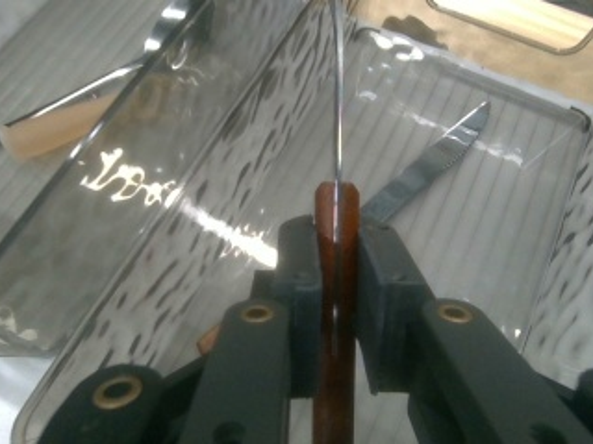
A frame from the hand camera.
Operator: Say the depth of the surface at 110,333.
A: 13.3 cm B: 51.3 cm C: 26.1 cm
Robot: A
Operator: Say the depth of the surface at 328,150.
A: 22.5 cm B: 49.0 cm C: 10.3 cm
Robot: A
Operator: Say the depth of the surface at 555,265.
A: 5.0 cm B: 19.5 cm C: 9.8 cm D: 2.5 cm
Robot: B
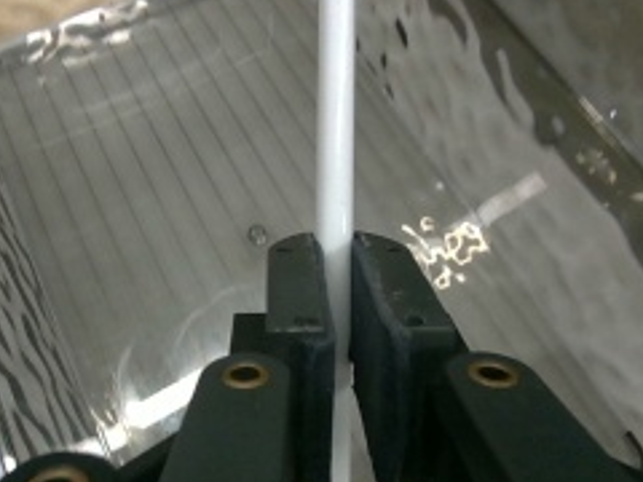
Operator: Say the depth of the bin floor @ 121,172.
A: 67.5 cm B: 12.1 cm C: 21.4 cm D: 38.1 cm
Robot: C
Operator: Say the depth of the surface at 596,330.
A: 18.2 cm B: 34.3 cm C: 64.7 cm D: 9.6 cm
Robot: A
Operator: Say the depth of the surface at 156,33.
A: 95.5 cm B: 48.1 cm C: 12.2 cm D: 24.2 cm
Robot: D
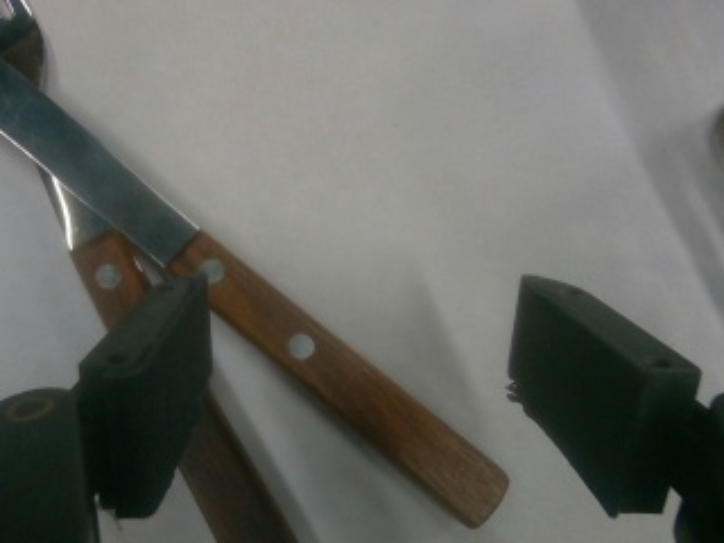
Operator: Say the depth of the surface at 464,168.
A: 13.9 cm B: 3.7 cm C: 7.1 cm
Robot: A
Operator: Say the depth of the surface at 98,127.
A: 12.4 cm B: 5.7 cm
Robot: A
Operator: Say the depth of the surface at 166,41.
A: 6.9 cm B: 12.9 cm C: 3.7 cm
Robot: B
